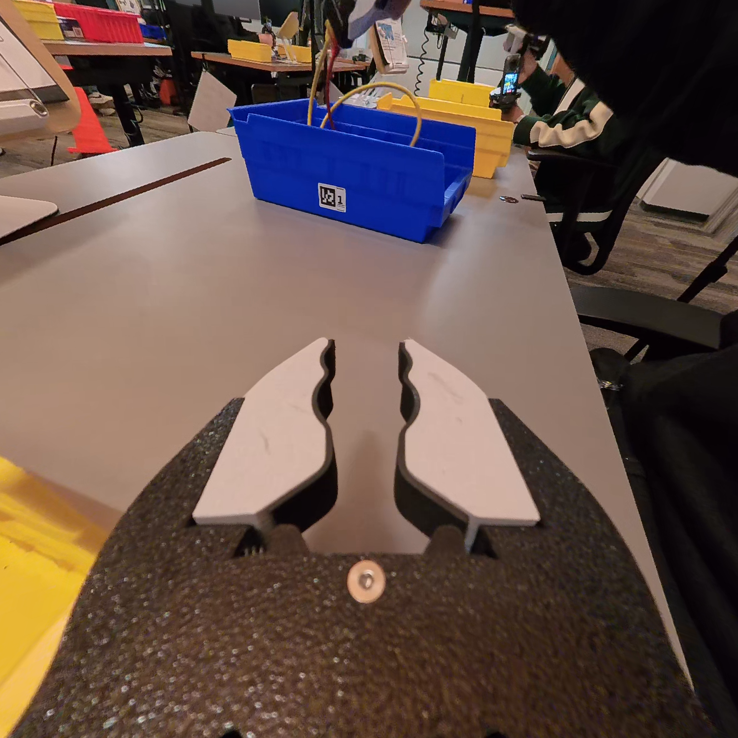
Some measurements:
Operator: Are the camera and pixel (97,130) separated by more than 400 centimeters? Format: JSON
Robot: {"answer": false}
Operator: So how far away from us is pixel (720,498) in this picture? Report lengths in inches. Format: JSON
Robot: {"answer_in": 7.9}
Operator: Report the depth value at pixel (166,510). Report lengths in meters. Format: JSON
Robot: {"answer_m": 0.063}
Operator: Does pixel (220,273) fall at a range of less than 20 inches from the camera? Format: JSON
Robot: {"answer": true}
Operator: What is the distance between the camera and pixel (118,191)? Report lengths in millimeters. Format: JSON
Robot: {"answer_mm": 432}
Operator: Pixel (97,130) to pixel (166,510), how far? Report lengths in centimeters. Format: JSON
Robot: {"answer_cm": 376.7}
